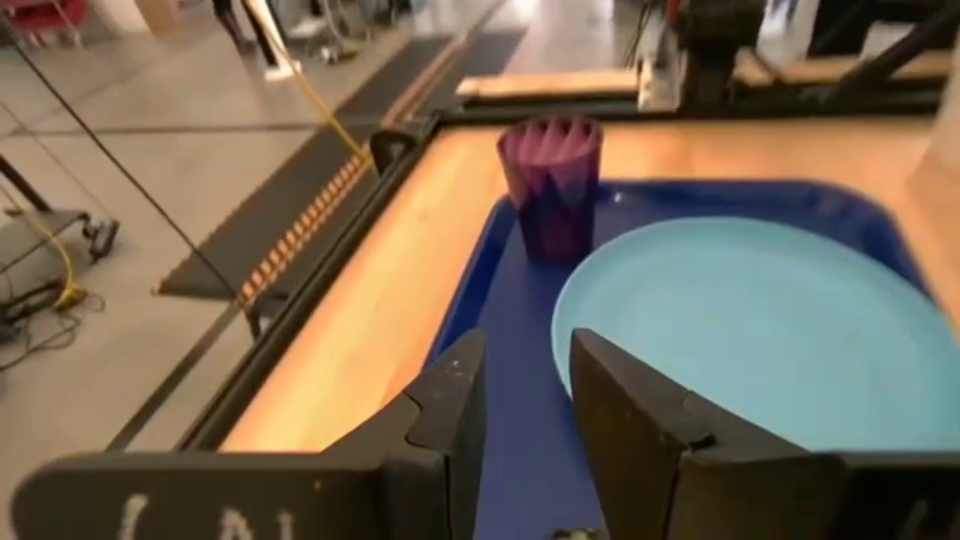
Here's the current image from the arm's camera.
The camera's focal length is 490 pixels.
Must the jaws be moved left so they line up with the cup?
No
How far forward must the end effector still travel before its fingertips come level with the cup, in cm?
Approximately 29.9 cm
